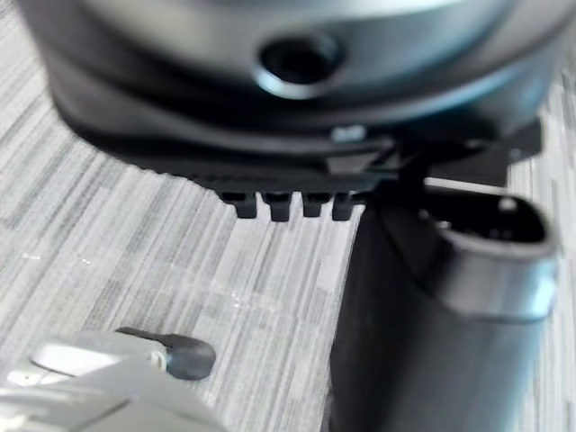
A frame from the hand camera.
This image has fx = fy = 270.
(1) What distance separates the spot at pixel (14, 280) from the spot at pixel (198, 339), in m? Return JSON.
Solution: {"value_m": 0.352}
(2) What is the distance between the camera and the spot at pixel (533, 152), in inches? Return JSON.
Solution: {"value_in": 2.4}
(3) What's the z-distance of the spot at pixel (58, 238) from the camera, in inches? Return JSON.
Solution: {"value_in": 20.8}
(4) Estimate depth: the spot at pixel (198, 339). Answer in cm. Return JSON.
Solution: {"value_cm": 55.1}
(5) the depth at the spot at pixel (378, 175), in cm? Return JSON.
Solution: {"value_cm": 5.4}
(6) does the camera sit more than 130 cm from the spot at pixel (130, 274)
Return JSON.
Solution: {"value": false}
